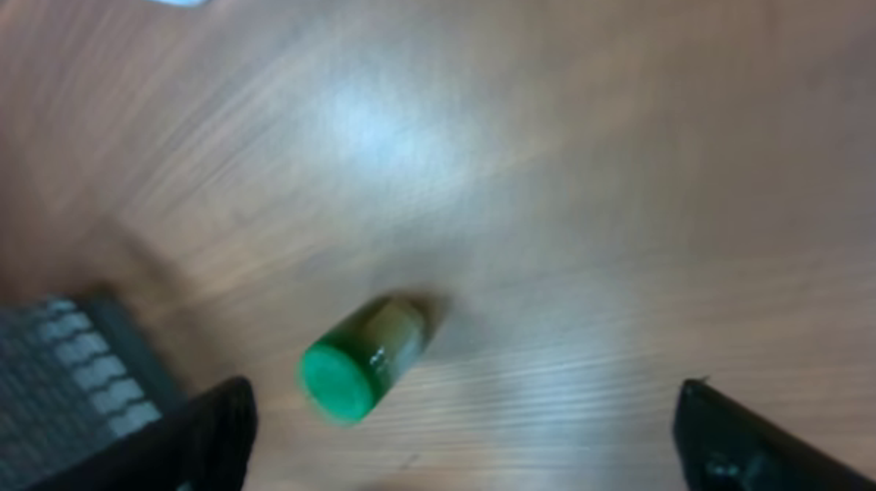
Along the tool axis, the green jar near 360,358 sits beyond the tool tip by 18.9 centimetres.
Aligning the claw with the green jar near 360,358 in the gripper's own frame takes 7.4 centimetres to the left and 14.9 centimetres down.
